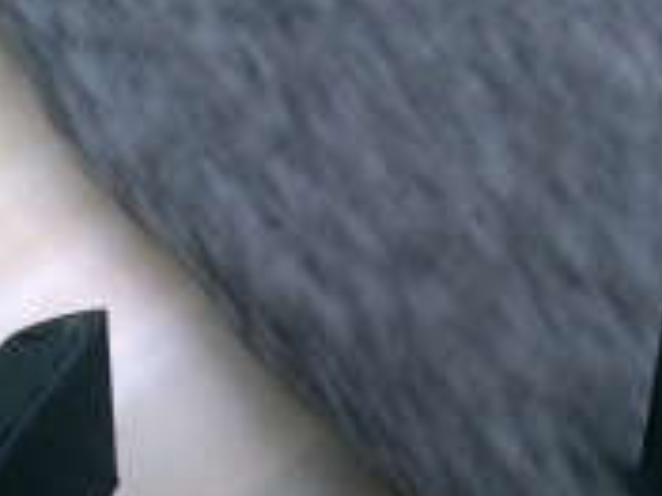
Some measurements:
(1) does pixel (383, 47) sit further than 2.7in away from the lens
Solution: Yes.
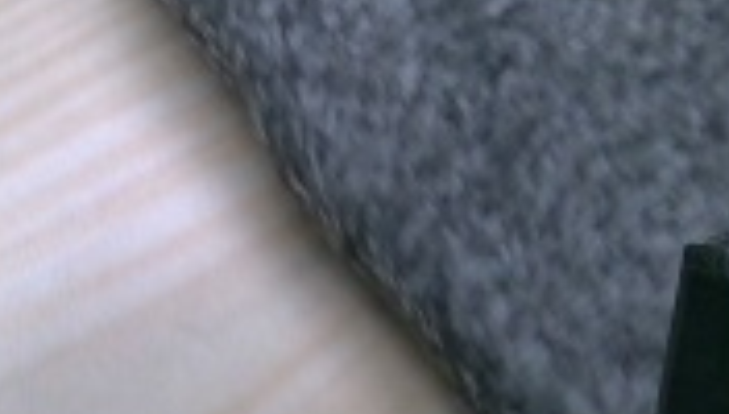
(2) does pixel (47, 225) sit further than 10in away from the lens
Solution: No.
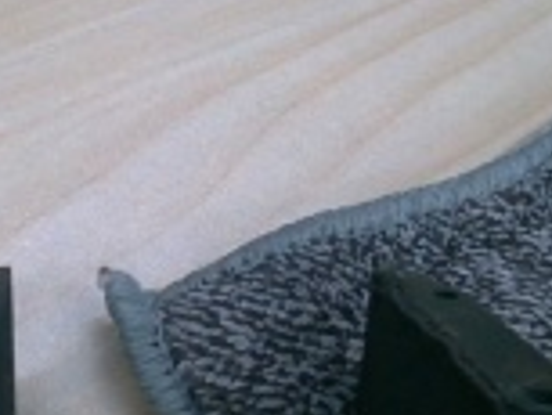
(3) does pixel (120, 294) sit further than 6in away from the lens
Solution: No.
